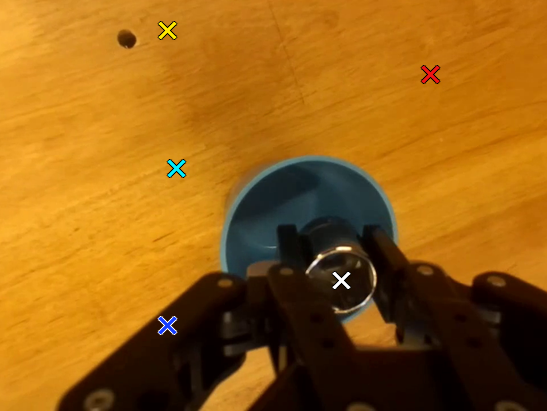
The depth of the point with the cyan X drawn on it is 248 millimetres.
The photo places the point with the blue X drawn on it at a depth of 99 millimetres.
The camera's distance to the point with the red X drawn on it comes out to 266 millimetres.
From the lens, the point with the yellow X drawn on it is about 234 millimetres away.
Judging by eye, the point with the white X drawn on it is 155 millimetres from the camera.
